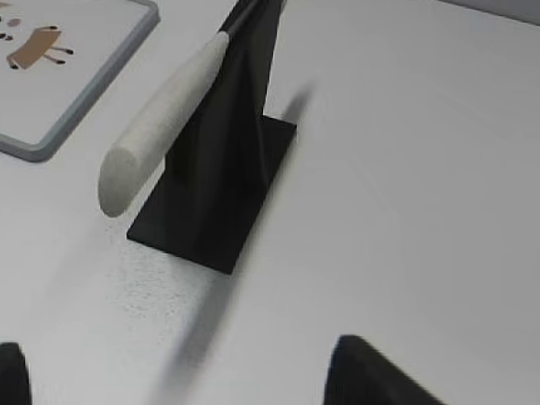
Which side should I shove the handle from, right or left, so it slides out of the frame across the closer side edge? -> right
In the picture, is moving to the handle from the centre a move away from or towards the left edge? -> towards
